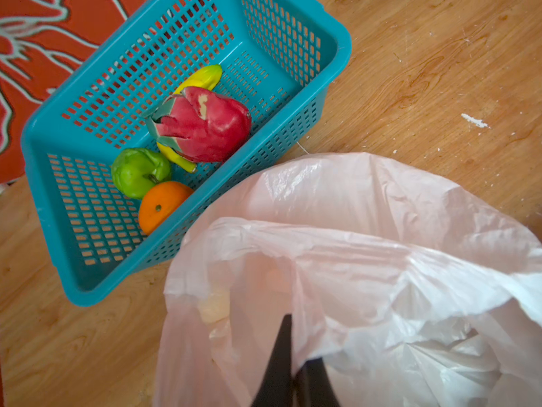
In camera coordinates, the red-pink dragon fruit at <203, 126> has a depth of twenty-six centimetres.
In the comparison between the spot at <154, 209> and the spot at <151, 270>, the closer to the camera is the spot at <154, 209>.
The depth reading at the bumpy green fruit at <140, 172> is thirty-one centimetres.
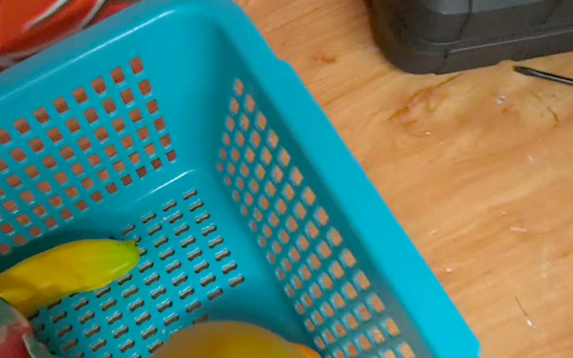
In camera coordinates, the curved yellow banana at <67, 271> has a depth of twenty-five centimetres.
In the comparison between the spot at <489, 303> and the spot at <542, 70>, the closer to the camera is the spot at <489, 303>.
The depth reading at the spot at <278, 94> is twenty-one centimetres.
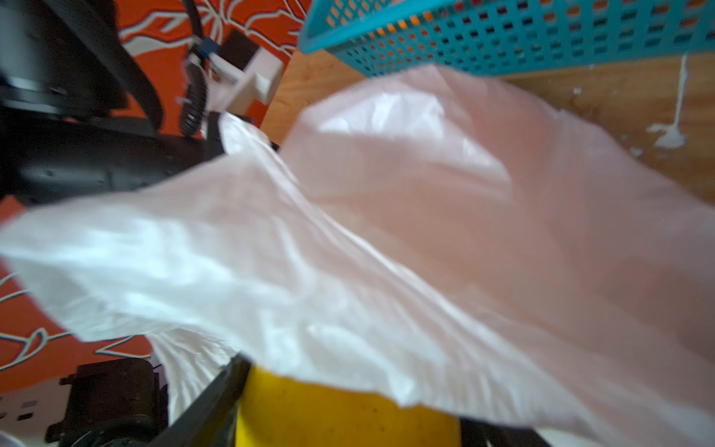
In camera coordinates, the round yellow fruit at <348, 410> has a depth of six centimetres.
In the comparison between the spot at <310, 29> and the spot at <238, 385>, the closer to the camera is the spot at <238, 385>.
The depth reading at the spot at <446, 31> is seventeen centimetres.
